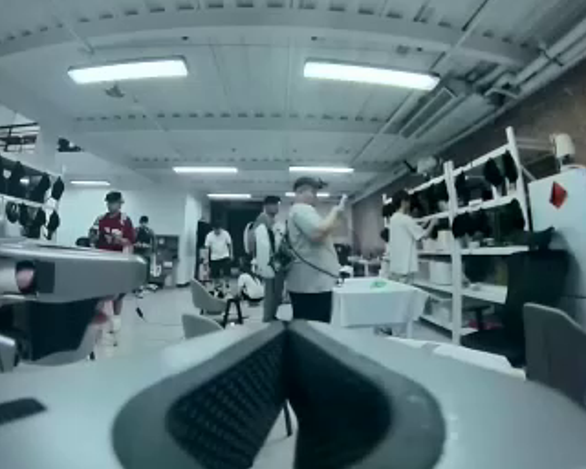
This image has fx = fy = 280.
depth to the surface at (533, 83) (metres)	1.84
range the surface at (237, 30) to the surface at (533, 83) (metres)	2.77
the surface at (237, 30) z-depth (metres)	1.71
